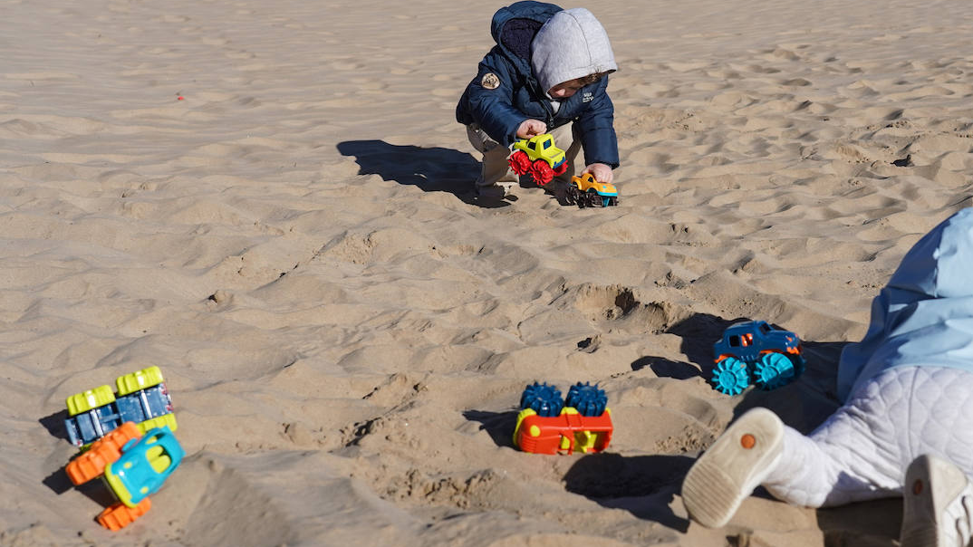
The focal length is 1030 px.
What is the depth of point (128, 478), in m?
2.068
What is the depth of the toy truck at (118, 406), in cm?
229.5
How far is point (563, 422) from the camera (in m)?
2.451
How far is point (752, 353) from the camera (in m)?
2.822
